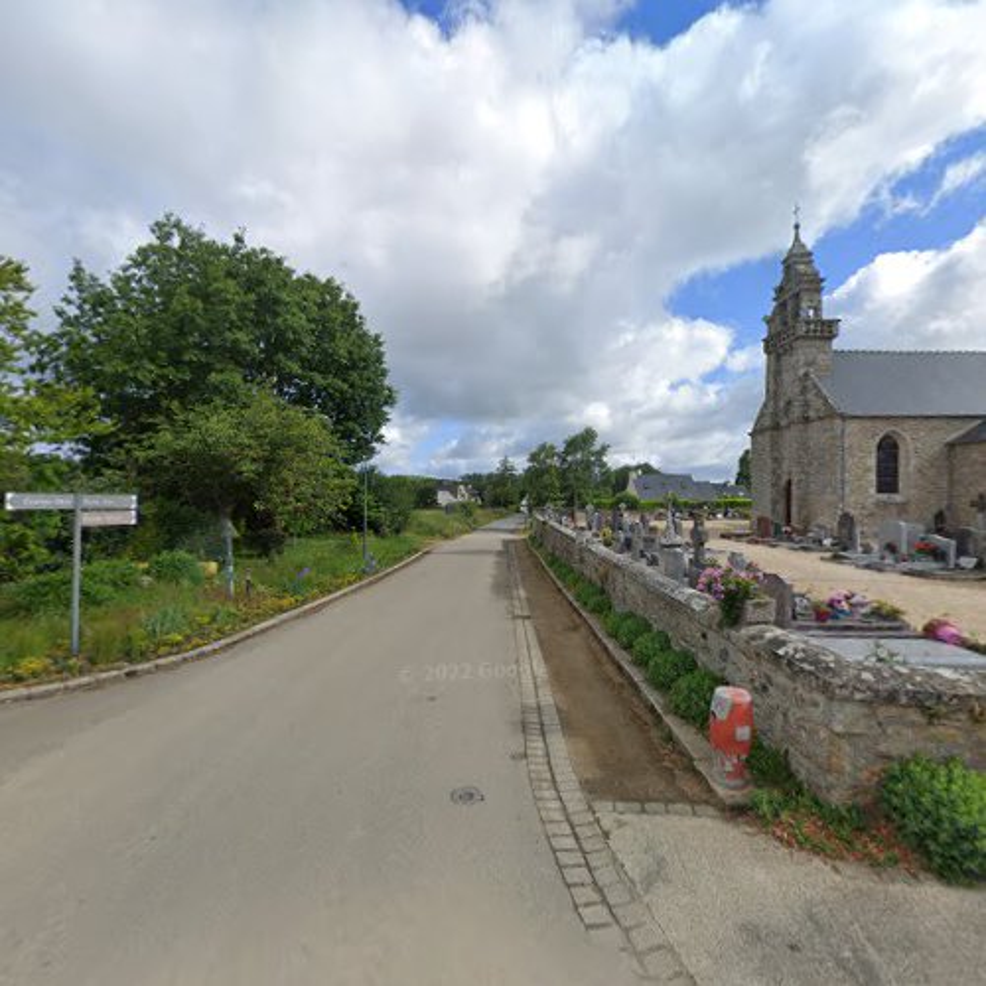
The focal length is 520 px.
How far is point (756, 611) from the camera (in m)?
5.070
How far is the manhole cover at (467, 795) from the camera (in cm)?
414.5
